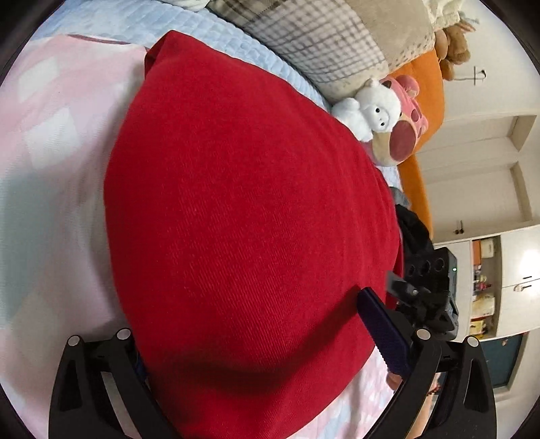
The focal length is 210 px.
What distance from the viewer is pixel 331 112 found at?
1.192ft

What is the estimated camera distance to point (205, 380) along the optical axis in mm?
63

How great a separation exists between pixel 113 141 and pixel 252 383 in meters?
0.14

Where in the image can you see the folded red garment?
[243,220]

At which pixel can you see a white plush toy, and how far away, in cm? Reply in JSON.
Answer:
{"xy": [368, 108], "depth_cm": 32.5}

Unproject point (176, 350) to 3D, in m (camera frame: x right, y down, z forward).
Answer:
(-0.036, 0.044, 0.063)

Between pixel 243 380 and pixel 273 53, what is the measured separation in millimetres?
395

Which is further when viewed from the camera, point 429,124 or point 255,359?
point 429,124

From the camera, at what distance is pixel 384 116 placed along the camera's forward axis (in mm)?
334

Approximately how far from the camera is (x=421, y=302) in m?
0.14

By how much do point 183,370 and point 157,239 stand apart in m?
0.05

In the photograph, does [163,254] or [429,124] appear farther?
[429,124]

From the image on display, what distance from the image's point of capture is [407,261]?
264mm

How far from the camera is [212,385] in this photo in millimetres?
63

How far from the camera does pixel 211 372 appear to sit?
0.212ft

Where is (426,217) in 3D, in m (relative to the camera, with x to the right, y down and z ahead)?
(0.711, -0.074, 0.767)

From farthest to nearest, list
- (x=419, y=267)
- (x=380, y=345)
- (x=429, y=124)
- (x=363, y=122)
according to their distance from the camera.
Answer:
1. (x=429, y=124)
2. (x=363, y=122)
3. (x=419, y=267)
4. (x=380, y=345)

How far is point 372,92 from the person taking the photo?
301 mm
